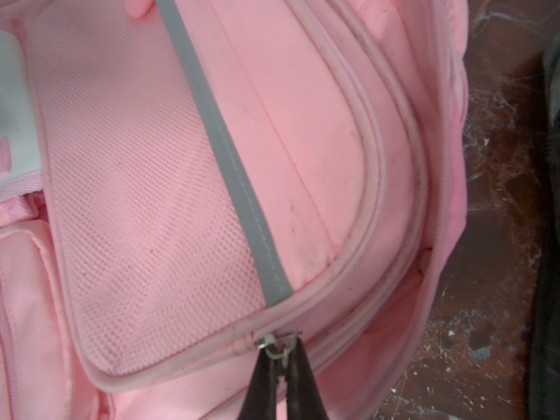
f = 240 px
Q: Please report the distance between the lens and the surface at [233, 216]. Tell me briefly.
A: It's 4 inches away.
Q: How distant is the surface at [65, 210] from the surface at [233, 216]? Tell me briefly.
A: Approximately 4 inches.
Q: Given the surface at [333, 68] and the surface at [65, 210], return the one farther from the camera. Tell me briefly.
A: That would be the surface at [65, 210].
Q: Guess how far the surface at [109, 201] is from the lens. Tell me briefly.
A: About 4 inches from the camera.
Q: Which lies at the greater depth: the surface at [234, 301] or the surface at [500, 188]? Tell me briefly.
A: The surface at [500, 188], it's more distant.
